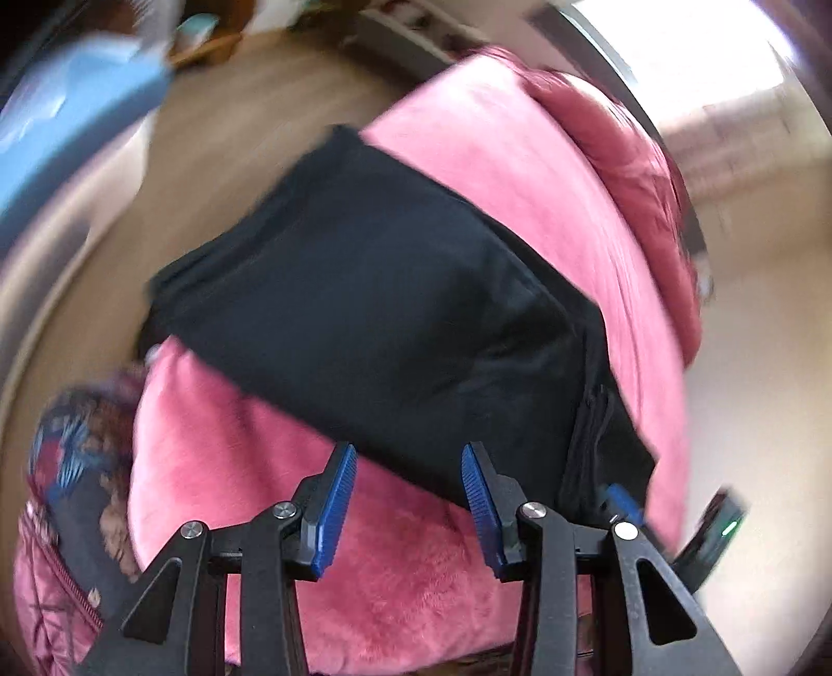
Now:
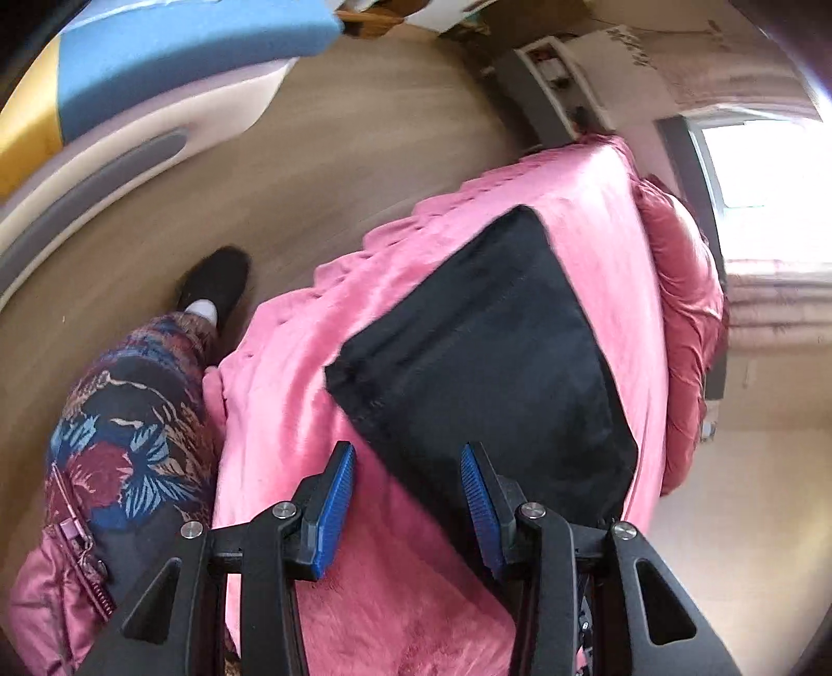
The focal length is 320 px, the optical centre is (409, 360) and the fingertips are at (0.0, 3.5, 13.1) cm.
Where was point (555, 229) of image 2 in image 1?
[392, 130]
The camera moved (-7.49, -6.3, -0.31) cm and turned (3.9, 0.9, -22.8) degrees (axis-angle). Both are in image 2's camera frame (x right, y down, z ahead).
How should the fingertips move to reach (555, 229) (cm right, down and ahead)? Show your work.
In image 1: (392, 130)
Lens distortion: too large to triangulate
Depth by eye ≈ 27.4 cm
Right of the camera ≈ 14.5 cm
Down from the camera ≈ -13.0 cm
Offset = (right, down, depth) - fingertips = (14.5, -13.0, 27.4) - (0.0, 3.5, 13.1) = (14.5, -16.5, 14.3) cm
If I closed now, would that point be between the fingertips? no
